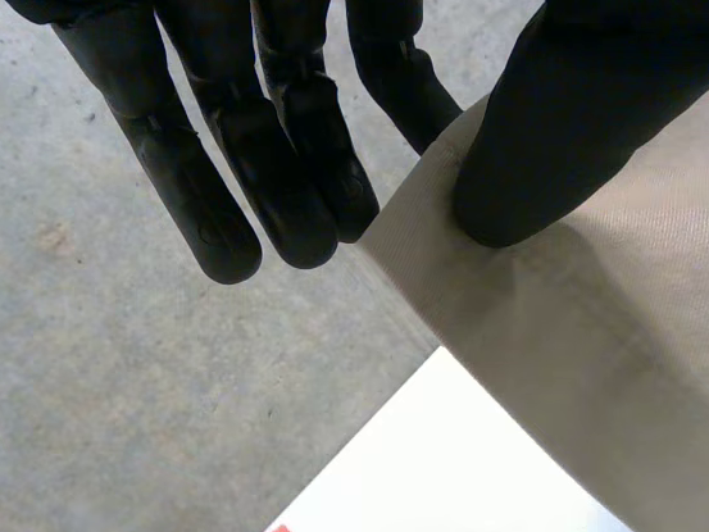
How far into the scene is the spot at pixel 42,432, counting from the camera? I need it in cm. 53.1 centimeters
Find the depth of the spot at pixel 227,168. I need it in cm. 61.2 centimeters
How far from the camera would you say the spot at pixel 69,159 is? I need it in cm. 55.3 centimeters
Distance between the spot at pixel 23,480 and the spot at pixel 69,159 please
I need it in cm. 34.3 centimeters
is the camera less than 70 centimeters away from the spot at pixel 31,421 Yes
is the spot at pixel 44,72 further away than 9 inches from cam Yes
